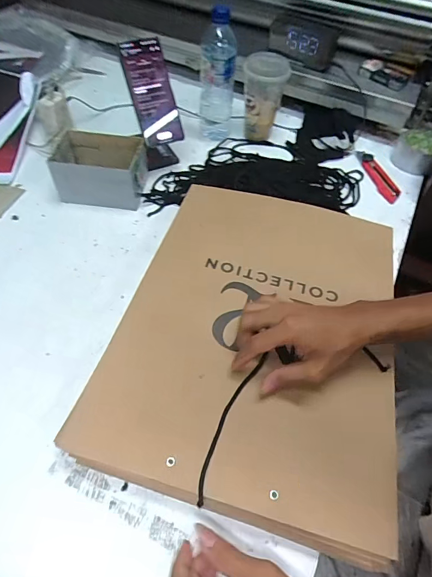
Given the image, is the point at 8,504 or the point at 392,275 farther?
the point at 392,275

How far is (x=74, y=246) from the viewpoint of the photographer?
57.7 cm

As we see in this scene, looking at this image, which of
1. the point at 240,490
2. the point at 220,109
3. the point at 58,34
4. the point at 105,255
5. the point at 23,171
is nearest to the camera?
the point at 240,490

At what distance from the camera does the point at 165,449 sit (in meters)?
0.367

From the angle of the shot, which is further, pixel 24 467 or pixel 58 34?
pixel 58 34

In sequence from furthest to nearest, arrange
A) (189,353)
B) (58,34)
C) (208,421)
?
(58,34)
(189,353)
(208,421)

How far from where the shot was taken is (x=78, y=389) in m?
0.447

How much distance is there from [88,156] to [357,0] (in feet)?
2.132

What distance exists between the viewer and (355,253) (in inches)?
23.76

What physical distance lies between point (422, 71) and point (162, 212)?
623mm

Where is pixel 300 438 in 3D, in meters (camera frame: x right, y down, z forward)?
(0.088, 0.156, 0.377)

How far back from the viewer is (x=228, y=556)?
11.39 inches

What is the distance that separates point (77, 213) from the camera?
62.2 cm

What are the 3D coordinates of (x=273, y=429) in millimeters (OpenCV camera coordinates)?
(61, 150, 383)

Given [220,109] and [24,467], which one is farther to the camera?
[220,109]

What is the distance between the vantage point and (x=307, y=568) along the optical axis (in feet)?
1.155

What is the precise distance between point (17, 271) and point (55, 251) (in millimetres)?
62

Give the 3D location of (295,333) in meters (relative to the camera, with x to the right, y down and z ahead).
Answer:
(0.080, 0.045, 0.362)

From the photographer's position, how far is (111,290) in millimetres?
535

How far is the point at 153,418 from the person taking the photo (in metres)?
0.386

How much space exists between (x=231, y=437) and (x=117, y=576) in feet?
0.539

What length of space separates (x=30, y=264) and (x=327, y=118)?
0.672 meters

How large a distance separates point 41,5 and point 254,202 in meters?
0.956
